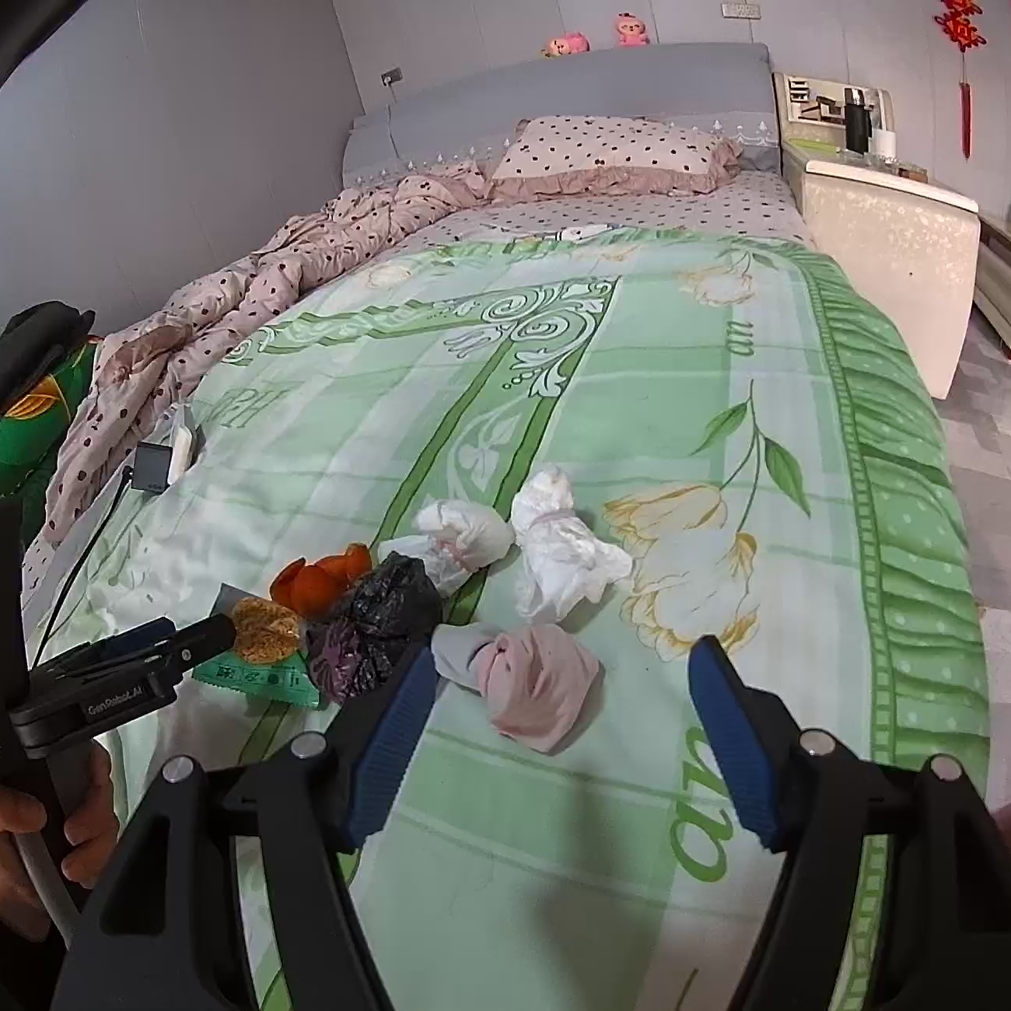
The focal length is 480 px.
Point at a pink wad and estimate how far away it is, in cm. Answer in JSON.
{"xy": [537, 685], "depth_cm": 18.0}
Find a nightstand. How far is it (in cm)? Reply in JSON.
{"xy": [886, 232], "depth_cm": 72.4}
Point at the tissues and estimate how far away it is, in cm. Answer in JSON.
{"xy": [561, 552], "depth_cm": 23.3}
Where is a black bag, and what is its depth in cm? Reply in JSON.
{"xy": [390, 607], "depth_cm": 20.8}
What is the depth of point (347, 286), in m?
0.696
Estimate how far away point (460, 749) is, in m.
0.197
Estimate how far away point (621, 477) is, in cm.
29.1
